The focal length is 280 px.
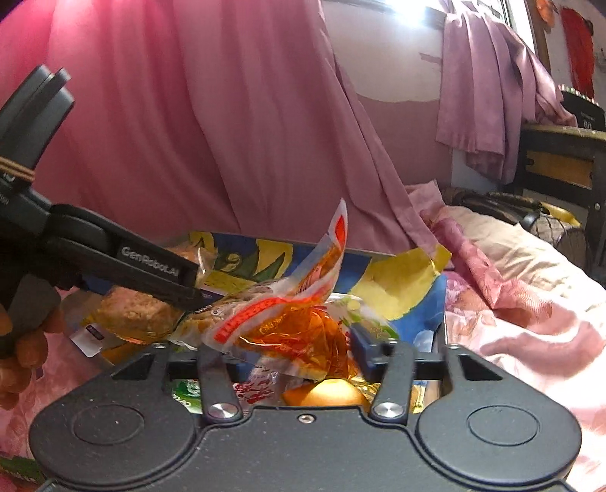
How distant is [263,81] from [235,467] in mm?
537

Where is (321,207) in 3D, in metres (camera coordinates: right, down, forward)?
(0.027, -0.092, 0.485)

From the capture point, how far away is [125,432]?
0.138 feet

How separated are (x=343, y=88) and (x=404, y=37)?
0.317 meters

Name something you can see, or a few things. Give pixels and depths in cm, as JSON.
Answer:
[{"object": "tray", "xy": [402, 280], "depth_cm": 29.4}]

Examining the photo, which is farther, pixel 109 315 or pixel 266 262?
pixel 266 262

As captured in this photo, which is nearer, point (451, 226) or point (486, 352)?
point (486, 352)

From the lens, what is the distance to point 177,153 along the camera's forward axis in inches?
17.25

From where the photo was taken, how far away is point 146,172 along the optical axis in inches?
16.50

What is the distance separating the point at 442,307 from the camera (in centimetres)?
21.2

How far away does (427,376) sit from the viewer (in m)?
0.085

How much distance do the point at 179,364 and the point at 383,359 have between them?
0.221ft

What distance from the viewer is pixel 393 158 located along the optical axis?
1.930ft

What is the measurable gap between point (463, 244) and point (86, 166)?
610mm

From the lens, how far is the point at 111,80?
33.0 centimetres

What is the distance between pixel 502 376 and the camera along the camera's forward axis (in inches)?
2.45

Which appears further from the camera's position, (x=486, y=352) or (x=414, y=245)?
(x=414, y=245)

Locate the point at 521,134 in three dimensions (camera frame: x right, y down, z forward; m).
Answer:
(0.575, -0.337, 0.534)
